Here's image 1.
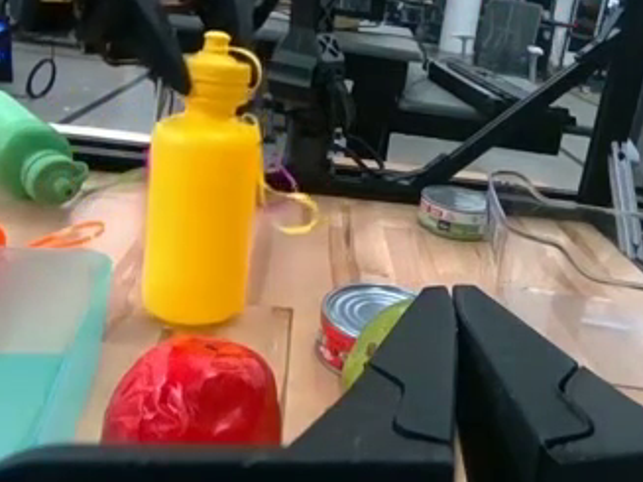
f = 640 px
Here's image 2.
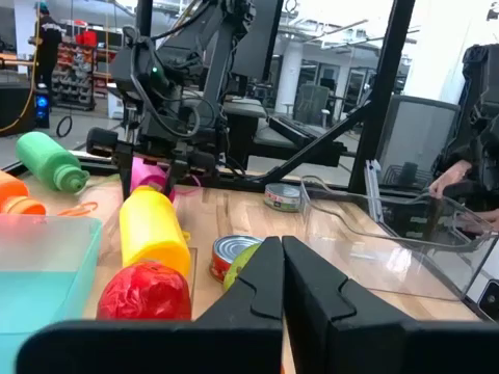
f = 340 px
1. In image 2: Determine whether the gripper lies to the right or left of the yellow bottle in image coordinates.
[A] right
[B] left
[A] right
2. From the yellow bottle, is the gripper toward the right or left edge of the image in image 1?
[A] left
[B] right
[B] right
